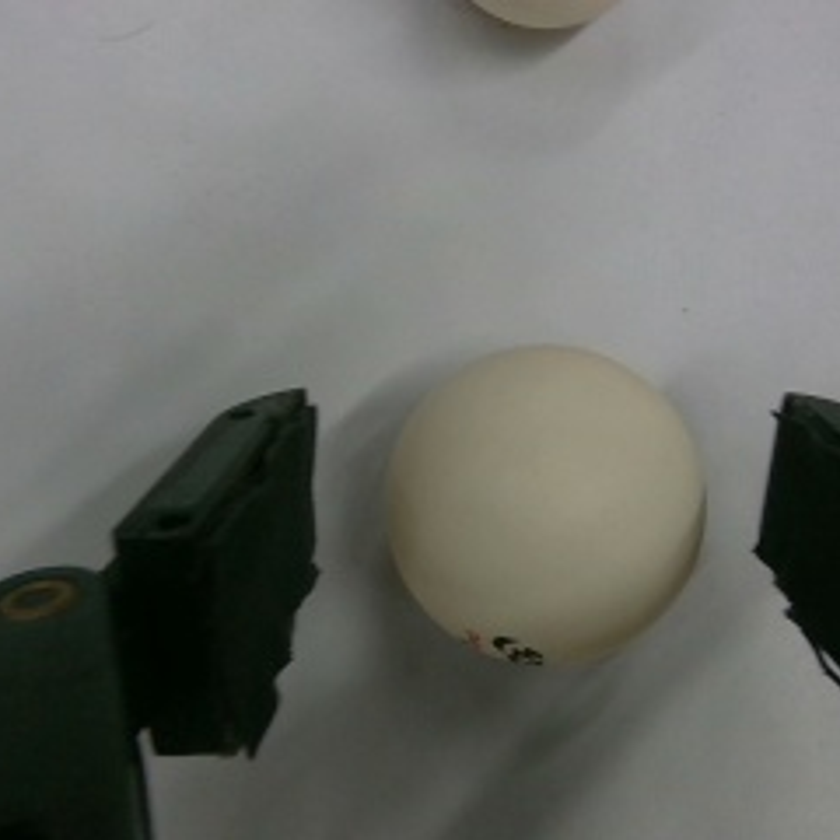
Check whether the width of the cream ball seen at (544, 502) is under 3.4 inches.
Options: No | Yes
Yes
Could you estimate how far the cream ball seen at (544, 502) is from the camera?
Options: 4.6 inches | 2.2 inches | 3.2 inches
3.2 inches
